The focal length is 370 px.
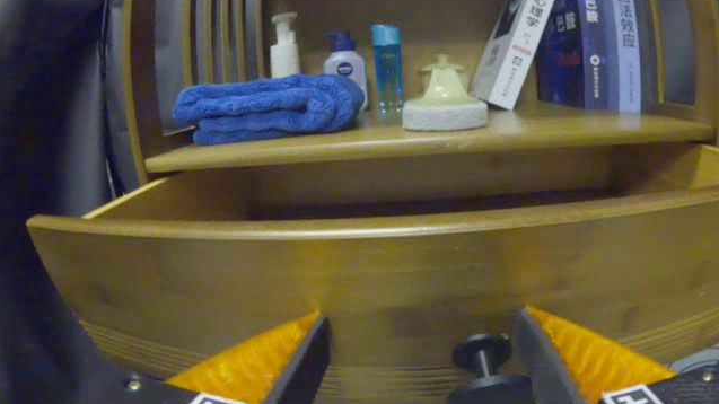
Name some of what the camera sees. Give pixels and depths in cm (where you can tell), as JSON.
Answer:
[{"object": "drawer", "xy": [423, 270], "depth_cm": 13.8}, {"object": "dark knob", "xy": [488, 386]}, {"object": "bench", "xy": [414, 140], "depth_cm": 26.3}]

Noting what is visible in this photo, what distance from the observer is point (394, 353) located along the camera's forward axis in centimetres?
15.5

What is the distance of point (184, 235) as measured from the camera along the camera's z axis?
5.94 inches

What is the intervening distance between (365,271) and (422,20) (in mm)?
548

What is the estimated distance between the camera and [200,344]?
0.173 meters

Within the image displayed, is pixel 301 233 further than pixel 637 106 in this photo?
No

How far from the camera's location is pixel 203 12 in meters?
0.374

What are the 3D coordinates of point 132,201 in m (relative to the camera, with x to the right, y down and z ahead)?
(-0.178, 0.003, 0.250)

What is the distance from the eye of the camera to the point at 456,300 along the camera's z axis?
14.1 cm

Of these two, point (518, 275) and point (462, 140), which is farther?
point (462, 140)

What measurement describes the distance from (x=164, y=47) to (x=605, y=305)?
0.812 m

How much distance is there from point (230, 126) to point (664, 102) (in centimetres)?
47.0

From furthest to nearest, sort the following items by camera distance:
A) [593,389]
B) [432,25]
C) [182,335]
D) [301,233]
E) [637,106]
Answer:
[432,25] → [637,106] → [182,335] → [301,233] → [593,389]

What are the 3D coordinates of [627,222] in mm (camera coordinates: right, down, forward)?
(106, 12, 120)

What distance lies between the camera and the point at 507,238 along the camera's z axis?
5.09 inches

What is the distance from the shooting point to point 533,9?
0.360 m

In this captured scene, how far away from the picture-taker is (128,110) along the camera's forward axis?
26.8 cm

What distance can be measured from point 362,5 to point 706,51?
51.1 centimetres
